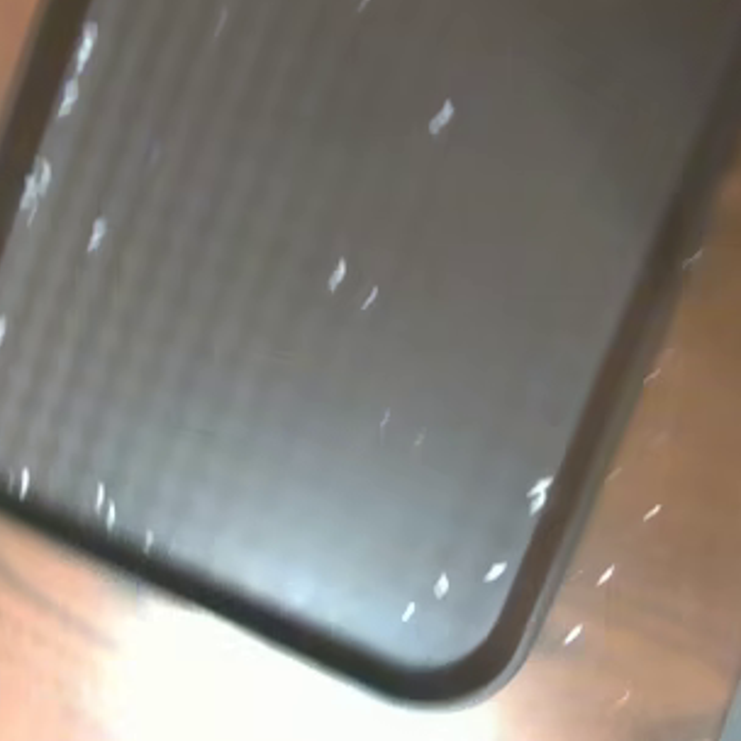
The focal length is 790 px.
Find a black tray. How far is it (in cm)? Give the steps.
Pixel: (318, 430)
Endpoints: (17, 92), (652, 350)
Apparent size = sqrt((652 - 17)^2 + (350 - 92)^2) = 685 px
Actual size: about 30.8 cm
Depth = focal length * actual size / apparent size = 790 * 30.8 / 685 = 35.5 cm
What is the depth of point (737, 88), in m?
0.308
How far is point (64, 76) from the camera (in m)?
0.364
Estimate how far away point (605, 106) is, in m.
0.317
